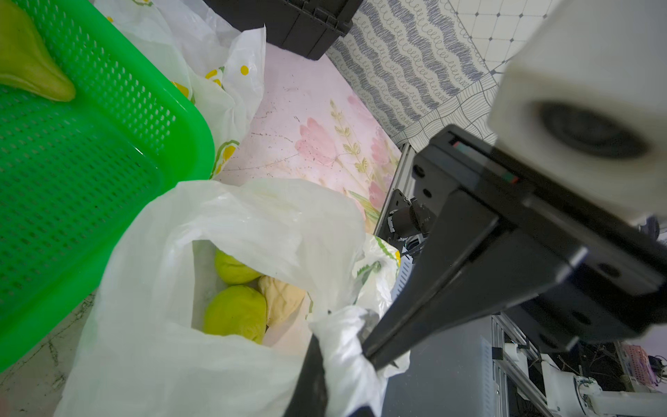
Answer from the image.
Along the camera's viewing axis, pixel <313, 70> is 56.5 cm out.
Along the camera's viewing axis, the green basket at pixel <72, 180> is 24.3 cm out.
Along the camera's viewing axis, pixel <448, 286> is 9.5 cm out.
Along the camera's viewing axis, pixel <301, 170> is 44.4 cm out.
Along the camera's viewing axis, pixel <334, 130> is 54.4 cm out.
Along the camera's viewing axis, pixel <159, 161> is 29.1 cm out.
